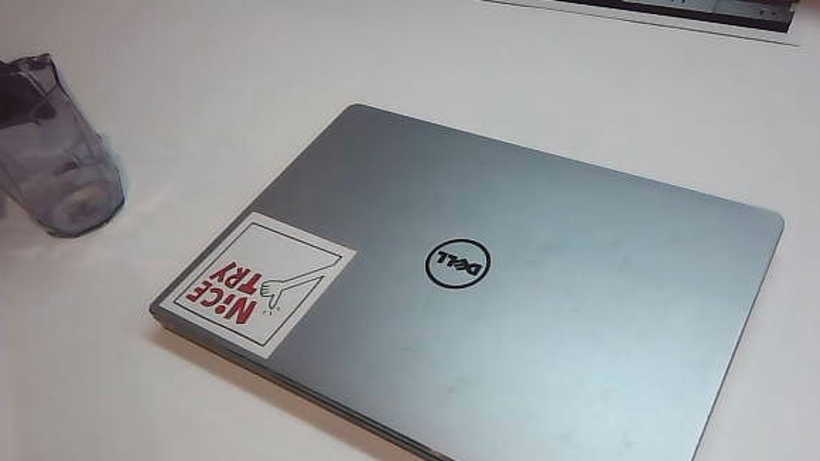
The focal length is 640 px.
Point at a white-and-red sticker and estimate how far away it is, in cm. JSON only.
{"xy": [266, 275], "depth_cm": 40.9}
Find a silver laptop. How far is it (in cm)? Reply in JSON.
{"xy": [526, 316], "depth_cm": 36.4}
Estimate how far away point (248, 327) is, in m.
0.386
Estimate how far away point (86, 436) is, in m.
0.377
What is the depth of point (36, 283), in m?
0.462
